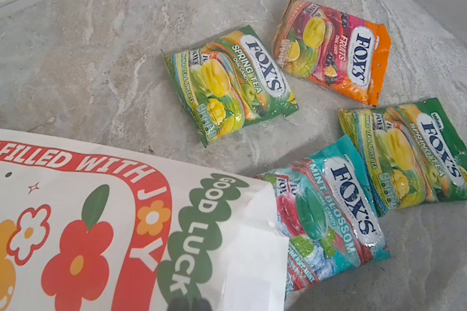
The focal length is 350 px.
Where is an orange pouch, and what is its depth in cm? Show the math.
Location: (332, 48)
Edge pixels: (277, 30), (386, 69)
Size in pixels = √((386 - 277)² + (69 - 30)²) = 116 px
True size ≈ 16.4 cm
Distance from the camera = focal length × true size / size in pixels = 350 × 16.4 / 116 = 49.5 cm
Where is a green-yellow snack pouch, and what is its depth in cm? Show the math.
Location: (229, 79)
Edge pixels: (215, 40), (246, 124)
Size in pixels = √((246 - 215)² + (124 - 40)²) = 90 px
True size ≈ 11.6 cm
Distance from the camera = focal length × true size / size in pixels = 350 × 11.6 / 90 = 45.1 cm
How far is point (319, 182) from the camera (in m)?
0.404
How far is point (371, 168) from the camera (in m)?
0.429
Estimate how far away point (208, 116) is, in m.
0.427
